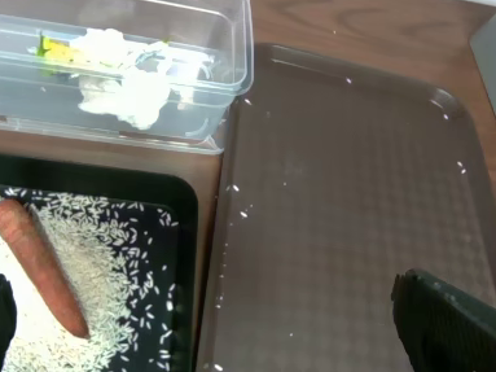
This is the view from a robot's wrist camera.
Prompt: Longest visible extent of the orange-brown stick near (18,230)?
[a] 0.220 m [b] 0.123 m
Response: b

